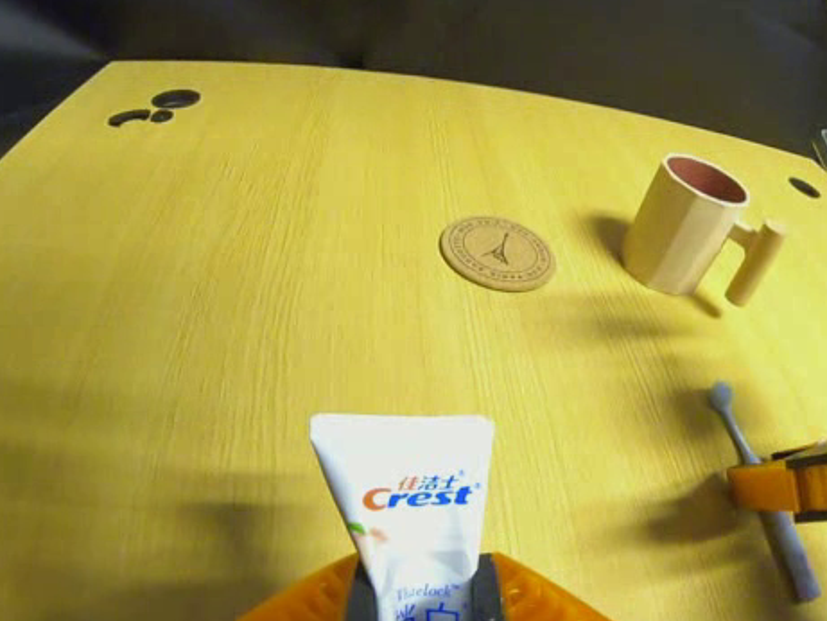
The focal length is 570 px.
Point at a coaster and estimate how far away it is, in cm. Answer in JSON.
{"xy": [497, 253], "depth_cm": 45.5}
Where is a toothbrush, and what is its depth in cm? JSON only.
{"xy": [743, 440], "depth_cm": 34.8}
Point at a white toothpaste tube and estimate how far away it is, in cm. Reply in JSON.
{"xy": [420, 494], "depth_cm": 11.8}
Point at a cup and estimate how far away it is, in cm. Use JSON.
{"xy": [687, 223], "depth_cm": 40.9}
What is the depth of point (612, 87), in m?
0.69
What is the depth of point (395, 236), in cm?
44.7
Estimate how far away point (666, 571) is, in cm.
27.5
